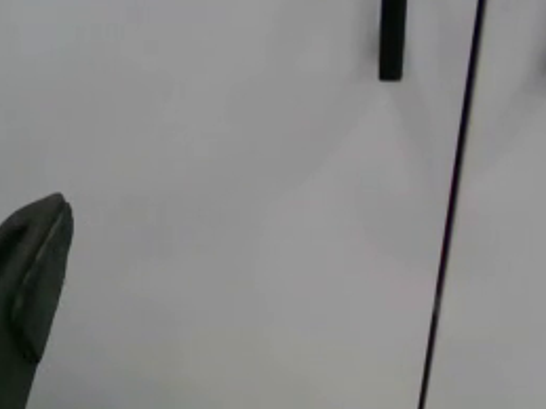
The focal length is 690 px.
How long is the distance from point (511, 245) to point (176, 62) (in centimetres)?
22.9

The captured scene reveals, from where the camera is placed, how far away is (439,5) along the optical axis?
335mm

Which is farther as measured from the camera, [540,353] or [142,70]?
[540,353]

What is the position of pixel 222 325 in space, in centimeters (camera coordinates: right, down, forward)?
(-3.6, 8.7, 49.3)

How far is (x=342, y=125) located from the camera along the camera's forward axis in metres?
0.381

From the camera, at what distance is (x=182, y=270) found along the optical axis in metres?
0.462

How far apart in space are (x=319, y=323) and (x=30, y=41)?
0.259 metres

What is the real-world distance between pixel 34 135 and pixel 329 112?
0.569 ft

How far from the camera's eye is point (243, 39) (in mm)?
356

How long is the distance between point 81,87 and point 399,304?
24.5 cm

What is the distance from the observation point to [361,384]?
516mm

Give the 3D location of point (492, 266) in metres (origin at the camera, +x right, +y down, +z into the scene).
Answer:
(0.140, 0.040, 0.435)

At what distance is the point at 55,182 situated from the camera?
1.403 feet

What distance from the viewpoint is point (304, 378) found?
518 mm

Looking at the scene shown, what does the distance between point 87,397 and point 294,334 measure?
0.194 meters

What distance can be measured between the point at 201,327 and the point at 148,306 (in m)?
0.041

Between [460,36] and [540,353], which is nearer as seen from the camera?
[460,36]

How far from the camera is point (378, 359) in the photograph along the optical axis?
1.635 feet

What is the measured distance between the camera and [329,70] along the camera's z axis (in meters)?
0.362

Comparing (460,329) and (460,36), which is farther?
(460,329)

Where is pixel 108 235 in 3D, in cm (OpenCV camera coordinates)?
(-10.6, 2.0, 44.9)
